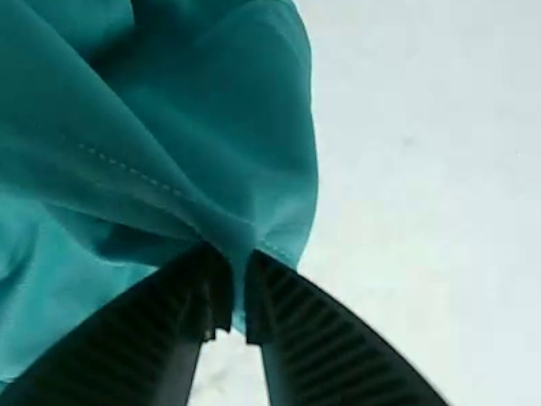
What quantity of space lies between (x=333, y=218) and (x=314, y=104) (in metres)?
0.06

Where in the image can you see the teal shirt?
(102, 55)

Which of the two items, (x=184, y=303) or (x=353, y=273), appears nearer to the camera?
(x=184, y=303)

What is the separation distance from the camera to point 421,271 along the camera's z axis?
31.5 cm

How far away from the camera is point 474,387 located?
1.130 feet

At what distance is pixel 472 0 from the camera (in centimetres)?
29.2

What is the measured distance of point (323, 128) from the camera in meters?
0.28

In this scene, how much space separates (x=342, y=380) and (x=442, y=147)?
228 millimetres

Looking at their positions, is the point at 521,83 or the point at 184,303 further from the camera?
the point at 521,83

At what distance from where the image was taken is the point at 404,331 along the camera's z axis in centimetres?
31.8

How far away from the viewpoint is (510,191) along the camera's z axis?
32.6 centimetres

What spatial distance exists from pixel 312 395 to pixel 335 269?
20.4cm

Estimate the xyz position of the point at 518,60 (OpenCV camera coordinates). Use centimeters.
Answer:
(12.5, -7.2, 31.0)

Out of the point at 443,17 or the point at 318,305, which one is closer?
the point at 318,305

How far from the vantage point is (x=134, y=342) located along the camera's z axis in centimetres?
10.3

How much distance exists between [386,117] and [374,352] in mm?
201

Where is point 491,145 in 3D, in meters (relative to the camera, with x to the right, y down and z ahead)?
(0.113, -0.030, 0.315)

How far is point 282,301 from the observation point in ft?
0.38
